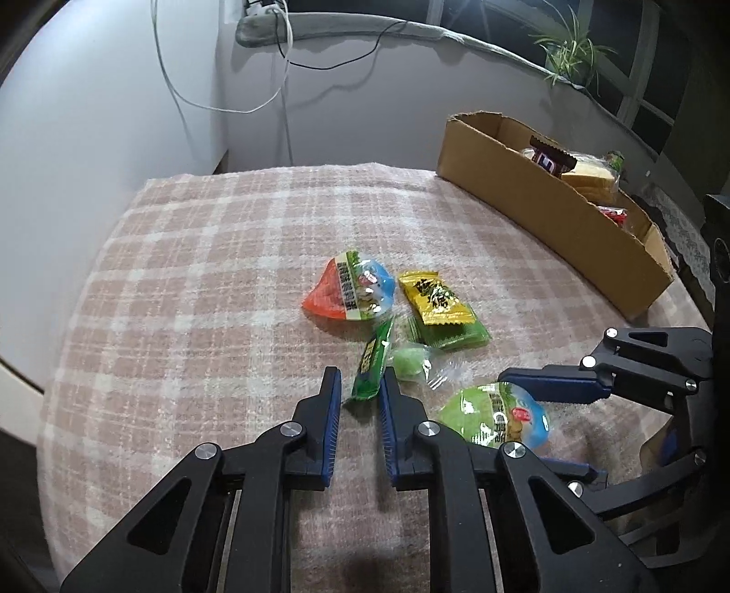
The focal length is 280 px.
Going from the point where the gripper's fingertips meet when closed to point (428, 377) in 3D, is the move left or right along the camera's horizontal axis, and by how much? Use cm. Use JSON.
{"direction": "right", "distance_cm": 3.4}

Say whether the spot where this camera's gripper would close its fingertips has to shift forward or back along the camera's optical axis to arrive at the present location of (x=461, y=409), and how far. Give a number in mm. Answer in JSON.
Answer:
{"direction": "back", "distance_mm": 20}

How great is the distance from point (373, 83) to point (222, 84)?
33.3cm

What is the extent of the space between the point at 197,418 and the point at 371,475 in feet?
0.266

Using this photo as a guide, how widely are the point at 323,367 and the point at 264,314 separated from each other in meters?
0.043

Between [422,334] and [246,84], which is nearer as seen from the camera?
[422,334]

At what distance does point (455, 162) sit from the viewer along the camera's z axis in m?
0.231

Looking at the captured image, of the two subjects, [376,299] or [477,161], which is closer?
[376,299]

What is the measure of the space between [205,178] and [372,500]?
0.276m

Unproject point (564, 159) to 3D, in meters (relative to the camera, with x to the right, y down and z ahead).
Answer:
(0.161, -0.113, 0.155)

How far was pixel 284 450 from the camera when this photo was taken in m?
0.069

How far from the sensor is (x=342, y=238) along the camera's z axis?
0.182 meters

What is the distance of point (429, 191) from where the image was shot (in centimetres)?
23.2

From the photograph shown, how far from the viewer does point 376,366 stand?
0.120m

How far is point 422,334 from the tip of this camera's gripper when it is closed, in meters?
0.039

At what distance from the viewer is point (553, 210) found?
18.4 cm

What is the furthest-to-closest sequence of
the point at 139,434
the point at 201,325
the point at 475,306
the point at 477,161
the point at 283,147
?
1. the point at 283,147
2. the point at 477,161
3. the point at 475,306
4. the point at 201,325
5. the point at 139,434

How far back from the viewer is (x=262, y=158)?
0.588m

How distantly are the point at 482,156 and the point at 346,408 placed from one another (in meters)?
0.226

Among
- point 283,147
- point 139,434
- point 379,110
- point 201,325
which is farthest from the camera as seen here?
point 283,147

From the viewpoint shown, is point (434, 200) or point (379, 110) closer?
point (434, 200)

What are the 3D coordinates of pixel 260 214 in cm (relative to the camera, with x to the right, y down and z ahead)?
(-7.3, -6.5, 19.0)

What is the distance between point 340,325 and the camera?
144 millimetres

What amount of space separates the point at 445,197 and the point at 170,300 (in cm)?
22.8

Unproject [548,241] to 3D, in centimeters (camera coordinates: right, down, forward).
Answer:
(16.9, -5.5, 20.5)

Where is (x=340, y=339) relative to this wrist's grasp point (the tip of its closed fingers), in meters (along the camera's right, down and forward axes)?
(-0.009, -0.017, 0.009)

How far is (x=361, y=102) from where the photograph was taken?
1.679 ft
